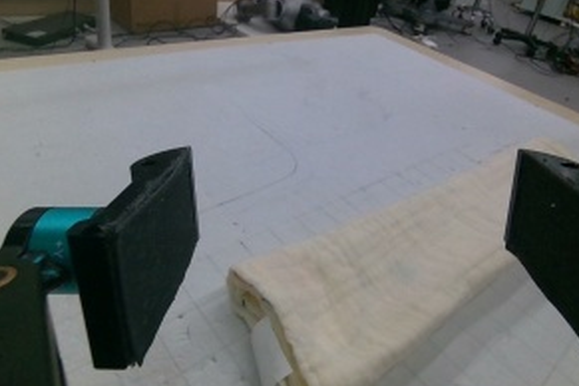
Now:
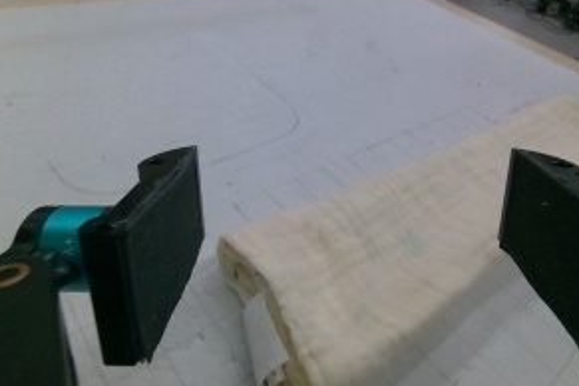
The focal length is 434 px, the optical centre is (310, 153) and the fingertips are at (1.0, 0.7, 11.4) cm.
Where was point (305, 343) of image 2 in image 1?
[306, 358]
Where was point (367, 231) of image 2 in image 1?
[360, 263]
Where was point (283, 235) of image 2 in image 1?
[285, 267]
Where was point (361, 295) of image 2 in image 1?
[355, 319]
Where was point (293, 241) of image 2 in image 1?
[294, 272]
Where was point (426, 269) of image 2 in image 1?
[414, 295]
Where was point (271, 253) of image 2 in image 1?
[275, 282]
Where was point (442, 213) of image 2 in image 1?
[428, 246]
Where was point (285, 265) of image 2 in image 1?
[287, 292]
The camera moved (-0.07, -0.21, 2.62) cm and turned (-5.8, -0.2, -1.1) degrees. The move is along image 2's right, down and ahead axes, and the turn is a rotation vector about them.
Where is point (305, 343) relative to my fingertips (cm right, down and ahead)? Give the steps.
In image 1: (306, 358)
Lens distortion: small
Corrected for the turn = (306, 358) rotated by (5.8, 0.2, 1.1) degrees = (304, 306)
Parallax in y = 306 - 343 = -37 px
Pixels from centre = 306 - 153 = 153 px
Depth = (focal length * move down - pixels from centre * move ahead) / parallax = (434 * (-0.21) - 153 * 2.62) / (-37) = (-91.14 - 400.86) / (-37) = -492 / (-37) = 13.3 cm
Right of the camera = (x - centre x) * depth / focal length = (305 - 310) * 13.3 / 434 = -0.2 cm
Down from the camera = (y - centre y) * depth / focal length = (343 - 153) * 13.3 / 434 = 5.8 cm
From the fingertips = (right, down, depth) - fingertips = (-0.2, 5.8, 13.3) - (1.0, 0.7, 11.4) = (-1.2, 5.1, 1.9) cm
Between the fingers? no
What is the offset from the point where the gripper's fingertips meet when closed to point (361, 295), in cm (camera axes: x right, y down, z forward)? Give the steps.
In image 1: (355, 319)
Lens distortion: small
Corrected for the turn = (355, 319) rotated by (5.8, 0.2, 1.1) degrees = (352, 271)
Parallax in y = 271 - 295 = -24 px
Pixels from centre = 271 - 153 = 118 px
Depth = (focal length * move down - pixels from centre * move ahead) / parallax = (434 * (-0.21) - 118 * 2.62) / (-24) = (-91.14 - 309.16) / (-24) = -400.3 / (-24) = 16.7 cm
Right of the camera = (x - centre x) * depth / focal length = (361 - 310) * 16.7 / 434 = 2.0 cm
Down from the camera = (y - centre y) * depth / focal length = (295 - 153) * 16.7 / 434 = 5.5 cm
From the fingertips = (right, down, depth) - fingertips = (2.0, 5.5, 16.7) - (1.0, 0.7, 11.4) = (1.0, 4.8, 5.3) cm
Between the fingers? no
